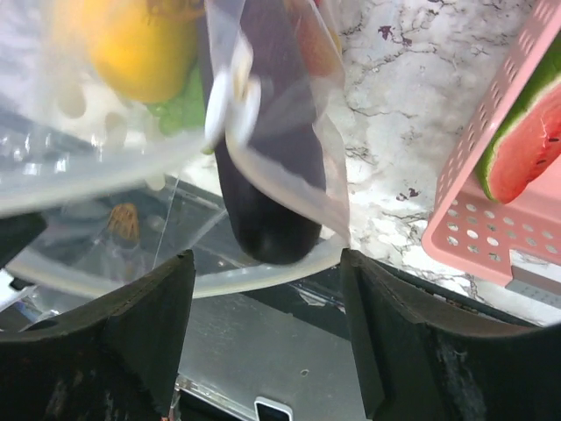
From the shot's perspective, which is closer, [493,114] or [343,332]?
[493,114]

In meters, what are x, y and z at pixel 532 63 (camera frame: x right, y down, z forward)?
(0.115, -0.069, 0.157)

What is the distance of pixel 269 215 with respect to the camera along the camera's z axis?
14.5cm

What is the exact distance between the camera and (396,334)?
79mm

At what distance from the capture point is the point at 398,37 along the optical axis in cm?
24.2

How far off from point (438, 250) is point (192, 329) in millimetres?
498

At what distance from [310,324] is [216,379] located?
1.141 ft

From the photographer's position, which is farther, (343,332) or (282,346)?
(282,346)

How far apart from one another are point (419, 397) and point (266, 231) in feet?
0.305

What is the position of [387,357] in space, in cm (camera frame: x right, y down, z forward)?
(2.6, 3.6, 8.6)

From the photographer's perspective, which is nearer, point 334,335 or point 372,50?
point 372,50

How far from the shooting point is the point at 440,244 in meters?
0.235

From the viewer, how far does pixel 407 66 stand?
25.1cm

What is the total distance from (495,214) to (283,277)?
190 millimetres

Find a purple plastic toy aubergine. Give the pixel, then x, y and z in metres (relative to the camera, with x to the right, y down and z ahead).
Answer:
(275,230), at (-0.003, 0.007, 0.149)

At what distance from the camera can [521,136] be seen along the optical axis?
217 mm

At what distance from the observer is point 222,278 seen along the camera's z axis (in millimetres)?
208

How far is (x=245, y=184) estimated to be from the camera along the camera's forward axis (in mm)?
139
